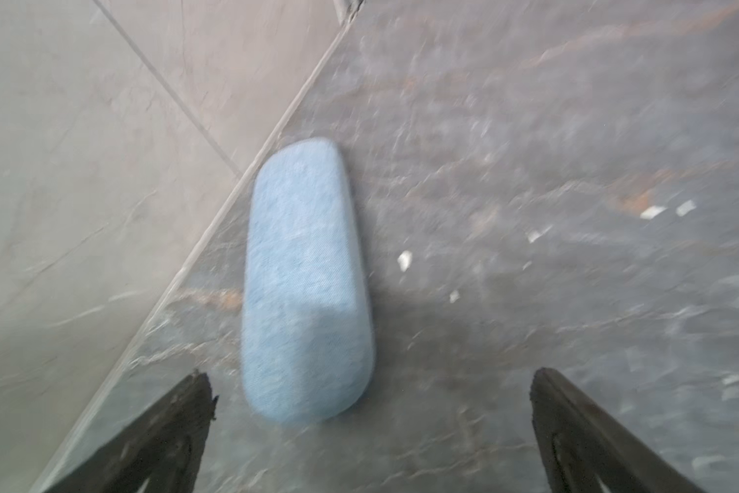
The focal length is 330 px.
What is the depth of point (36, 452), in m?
0.224
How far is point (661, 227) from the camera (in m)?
0.167
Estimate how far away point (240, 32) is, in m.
0.319
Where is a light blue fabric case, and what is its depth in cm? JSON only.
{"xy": [308, 354], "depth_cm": 14.8}
